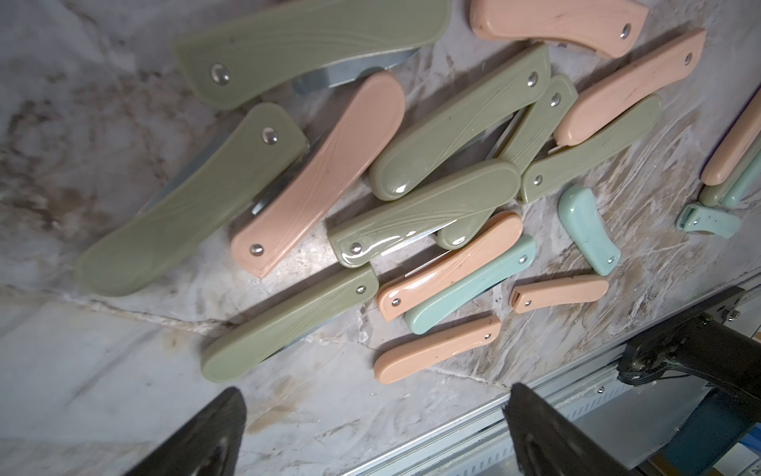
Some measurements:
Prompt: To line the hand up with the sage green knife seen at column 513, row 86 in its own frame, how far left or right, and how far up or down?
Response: right: 6.3 centimeters / up: 9.4 centimeters

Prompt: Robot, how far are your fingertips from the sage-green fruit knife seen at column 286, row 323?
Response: roughly 6.2 centimeters

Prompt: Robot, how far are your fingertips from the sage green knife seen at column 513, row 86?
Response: roughly 13.8 centimeters

